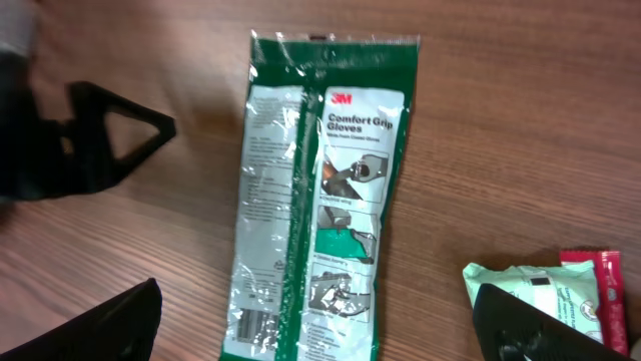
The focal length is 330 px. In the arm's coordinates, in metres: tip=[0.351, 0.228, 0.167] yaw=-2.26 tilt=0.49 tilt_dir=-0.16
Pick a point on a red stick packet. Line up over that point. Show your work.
Red stick packet: at (611, 312)
Going straight down, the gripper lands at: (371, 224)
Offset right in the image ~ 0.156 m
Offset up in the image ~ -0.052 m
Image right, in the arm's axes = (cos(yaw), sin(yaw)) = (cos(-2.26), sin(-2.26)) = (-0.636, -0.772)
Image up, in the arm's axes = (-sin(yaw), cos(yaw)) = (0.772, -0.636)
Move = offset right * image right + offset up * image up = 0.156 * (-0.636, -0.772) + (-0.052) * (0.772, -0.636) = (-0.139, -0.087) m
Target = tip + move = (0.351, 0.228) + (-0.139, -0.087) = (0.212, 0.141) m
Distance to move = sqrt((-0.139)**2 + (-0.087)**2) = 0.164 m
Lined up to begin with (within 0.02 m)? 0.164 >= 0.02, so no
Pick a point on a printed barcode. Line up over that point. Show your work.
Printed barcode: at (256, 330)
Going straight down, the gripper lands at: (371, 224)
Offset right in the image ~ -0.099 m
Offset up in the image ~ -0.098 m
Image right, in the arm's axes = (cos(yaw), sin(yaw)) = (cos(-2.26), sin(-2.26)) = (-0.636, -0.772)
Image up, in the arm's axes = (-sin(yaw), cos(yaw)) = (0.772, -0.636)
Move = offset right * image right + offset up * image up = -0.099 * (-0.636, -0.772) + (-0.098) * (0.772, -0.636) = (-0.013, 0.139) m
Target = tip + move = (0.351, 0.228) + (-0.013, 0.139) = (0.338, 0.367) m
Distance to move = sqrt((-0.013)**2 + 0.139**2) = 0.140 m
Lined up to begin with (within 0.02 m)? 0.140 >= 0.02, so no
